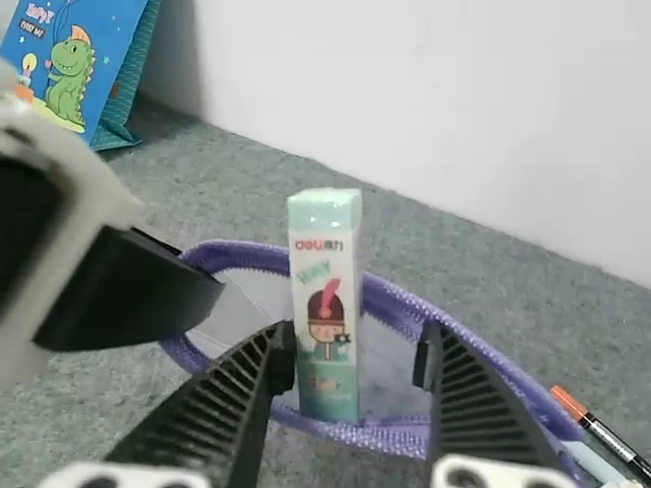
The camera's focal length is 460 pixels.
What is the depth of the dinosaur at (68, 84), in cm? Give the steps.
Actual size ≈ 10.4 cm
Endpoints: (63, 118), (77, 26)
Size in pixels = sqrt((77 - 63)^2 + (118 - 26)^2) = 93 px
Distance from the camera = focal length * actual size / size in pixels = 460 * 10.4 / 93 = 51.4 cm
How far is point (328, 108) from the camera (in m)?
0.507
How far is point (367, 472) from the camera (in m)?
0.265
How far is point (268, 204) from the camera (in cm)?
42.9
